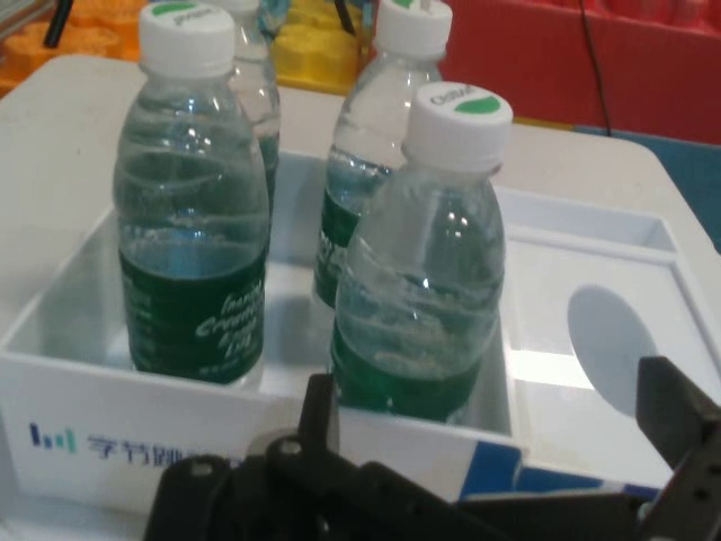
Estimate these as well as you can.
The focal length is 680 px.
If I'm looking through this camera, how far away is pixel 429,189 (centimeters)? 21.5 centimeters
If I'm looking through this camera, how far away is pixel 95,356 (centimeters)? 33.7 centimeters
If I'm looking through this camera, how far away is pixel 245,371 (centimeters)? 30.9 centimeters
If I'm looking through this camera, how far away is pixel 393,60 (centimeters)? 29.5 centimeters
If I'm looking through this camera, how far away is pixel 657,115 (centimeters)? 95.4 centimeters
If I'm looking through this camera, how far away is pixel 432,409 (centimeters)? 24.9 centimeters
